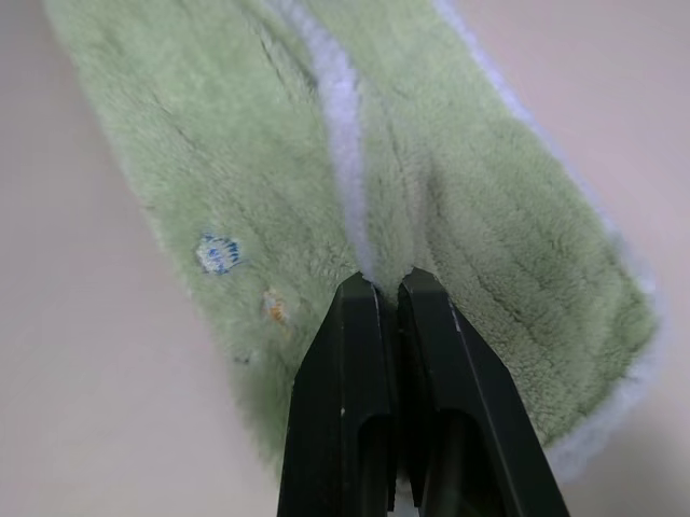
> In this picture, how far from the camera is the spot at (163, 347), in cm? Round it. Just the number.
10
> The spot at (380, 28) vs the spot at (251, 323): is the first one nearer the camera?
No.
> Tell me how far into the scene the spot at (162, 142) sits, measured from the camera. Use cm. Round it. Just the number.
11
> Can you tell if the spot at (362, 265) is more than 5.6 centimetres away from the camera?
Yes.
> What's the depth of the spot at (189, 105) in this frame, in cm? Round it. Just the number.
11
